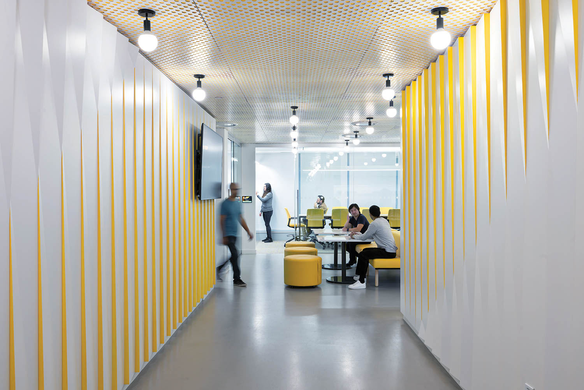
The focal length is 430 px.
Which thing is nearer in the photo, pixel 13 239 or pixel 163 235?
pixel 13 239

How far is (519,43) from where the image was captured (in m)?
2.62

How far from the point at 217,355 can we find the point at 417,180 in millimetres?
2991

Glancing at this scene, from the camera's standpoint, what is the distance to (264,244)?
520 inches

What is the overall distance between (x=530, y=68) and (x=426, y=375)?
2704mm

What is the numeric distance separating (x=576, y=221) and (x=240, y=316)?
4.37 meters

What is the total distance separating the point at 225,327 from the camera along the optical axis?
205 inches

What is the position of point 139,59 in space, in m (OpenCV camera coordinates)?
(-1.40, -1.26, 3.96)

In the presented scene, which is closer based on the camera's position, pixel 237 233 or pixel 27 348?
pixel 27 348

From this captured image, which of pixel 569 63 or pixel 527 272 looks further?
pixel 527 272

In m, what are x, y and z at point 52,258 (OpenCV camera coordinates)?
(-1.40, 0.37, 2.50)

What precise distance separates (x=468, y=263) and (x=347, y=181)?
9.60m

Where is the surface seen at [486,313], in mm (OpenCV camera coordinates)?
(1394, 845, 3068)

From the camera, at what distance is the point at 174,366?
404 cm

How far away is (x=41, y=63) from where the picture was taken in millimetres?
2344

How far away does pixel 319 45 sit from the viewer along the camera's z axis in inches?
153

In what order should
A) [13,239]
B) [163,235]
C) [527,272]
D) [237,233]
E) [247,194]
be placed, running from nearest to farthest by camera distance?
[13,239]
[527,272]
[163,235]
[237,233]
[247,194]

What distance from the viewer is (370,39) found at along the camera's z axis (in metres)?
3.75

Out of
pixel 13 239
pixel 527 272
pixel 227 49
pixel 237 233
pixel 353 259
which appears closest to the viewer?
pixel 13 239

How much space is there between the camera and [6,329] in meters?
2.09

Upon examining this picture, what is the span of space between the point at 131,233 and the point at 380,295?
176 inches

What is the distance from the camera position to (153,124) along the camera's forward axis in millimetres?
4410

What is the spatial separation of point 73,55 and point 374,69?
3121 millimetres
